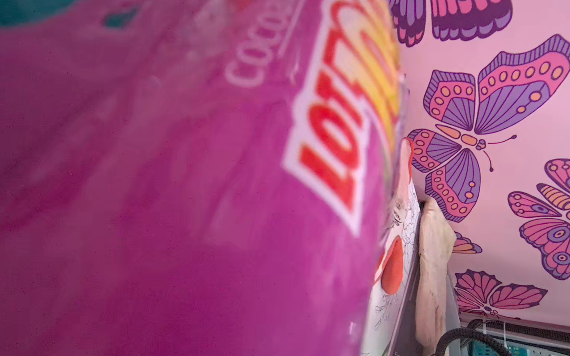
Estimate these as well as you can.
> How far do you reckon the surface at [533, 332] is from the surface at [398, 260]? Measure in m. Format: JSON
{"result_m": 0.434}
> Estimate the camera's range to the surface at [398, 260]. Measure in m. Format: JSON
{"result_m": 0.287}
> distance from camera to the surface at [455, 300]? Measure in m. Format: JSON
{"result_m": 0.531}
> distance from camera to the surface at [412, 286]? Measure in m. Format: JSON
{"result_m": 0.365}
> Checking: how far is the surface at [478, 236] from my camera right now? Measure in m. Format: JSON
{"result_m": 0.462}
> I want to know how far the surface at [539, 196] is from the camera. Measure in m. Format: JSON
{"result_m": 0.380}
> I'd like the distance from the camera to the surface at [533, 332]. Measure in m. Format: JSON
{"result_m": 0.464}
